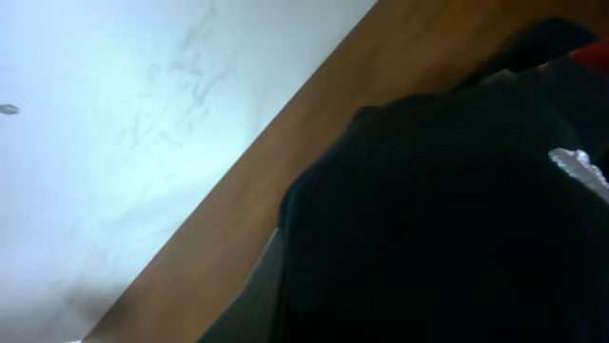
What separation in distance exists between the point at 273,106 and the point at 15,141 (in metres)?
0.364

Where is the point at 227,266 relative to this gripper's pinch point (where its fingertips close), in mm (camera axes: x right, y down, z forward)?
(-134, 140, 467)

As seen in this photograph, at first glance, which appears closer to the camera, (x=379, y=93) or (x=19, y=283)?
(x=379, y=93)

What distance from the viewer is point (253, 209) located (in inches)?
21.26

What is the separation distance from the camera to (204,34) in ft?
1.281

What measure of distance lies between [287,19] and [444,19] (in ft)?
0.642

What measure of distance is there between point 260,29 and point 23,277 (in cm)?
73.0

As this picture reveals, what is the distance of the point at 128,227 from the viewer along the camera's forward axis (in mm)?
650

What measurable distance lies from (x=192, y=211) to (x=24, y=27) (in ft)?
1.463

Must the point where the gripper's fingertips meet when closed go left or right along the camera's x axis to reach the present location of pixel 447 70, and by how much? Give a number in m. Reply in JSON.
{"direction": "right", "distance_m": 0.163}

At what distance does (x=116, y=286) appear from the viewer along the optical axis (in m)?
0.843

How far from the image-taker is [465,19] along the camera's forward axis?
338 mm

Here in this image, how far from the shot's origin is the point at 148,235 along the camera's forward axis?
27.68 inches

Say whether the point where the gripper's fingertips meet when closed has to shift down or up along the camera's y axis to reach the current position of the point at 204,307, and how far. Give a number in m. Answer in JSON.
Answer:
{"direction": "down", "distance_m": 0.229}

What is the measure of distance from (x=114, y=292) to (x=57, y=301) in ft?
0.420

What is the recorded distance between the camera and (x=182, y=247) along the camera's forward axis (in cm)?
69.8

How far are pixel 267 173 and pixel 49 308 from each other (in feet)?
2.478

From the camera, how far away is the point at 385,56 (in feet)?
1.323

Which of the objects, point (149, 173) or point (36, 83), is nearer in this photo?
point (36, 83)

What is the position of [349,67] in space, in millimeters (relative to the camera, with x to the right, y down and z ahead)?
(69, -148, 444)

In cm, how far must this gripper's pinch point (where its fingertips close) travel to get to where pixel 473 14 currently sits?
36.5

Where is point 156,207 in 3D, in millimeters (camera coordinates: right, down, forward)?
(-298, 76, 632)

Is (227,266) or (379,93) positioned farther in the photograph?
(227,266)

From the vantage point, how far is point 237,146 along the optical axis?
22.60 inches

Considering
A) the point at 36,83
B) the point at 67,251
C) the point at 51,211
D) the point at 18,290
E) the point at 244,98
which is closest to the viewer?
the point at 36,83

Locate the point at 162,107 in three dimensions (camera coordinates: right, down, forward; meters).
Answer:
(-0.205, -0.092, 0.451)

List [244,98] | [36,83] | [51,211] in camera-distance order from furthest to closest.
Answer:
1. [51,211]
2. [244,98]
3. [36,83]
